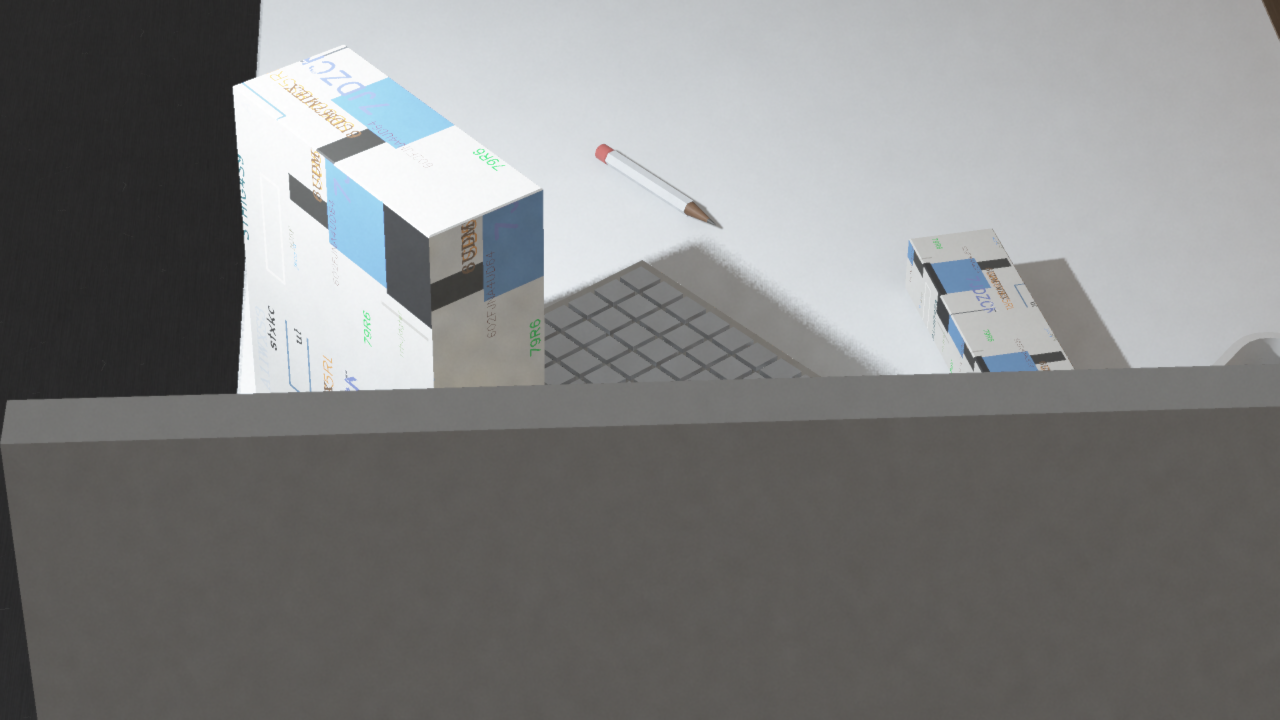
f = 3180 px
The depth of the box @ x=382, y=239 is 151 cm.
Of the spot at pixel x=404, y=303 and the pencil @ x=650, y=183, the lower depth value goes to the spot at pixel x=404, y=303.
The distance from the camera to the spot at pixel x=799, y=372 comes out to 171 cm.
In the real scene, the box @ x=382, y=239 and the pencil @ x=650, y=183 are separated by 39 cm, point to point.
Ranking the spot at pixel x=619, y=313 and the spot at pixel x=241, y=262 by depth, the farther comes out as the spot at pixel x=241, y=262.
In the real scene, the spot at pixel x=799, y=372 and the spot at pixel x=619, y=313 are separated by 11 cm, point to point.
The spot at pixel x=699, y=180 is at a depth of 189 cm.
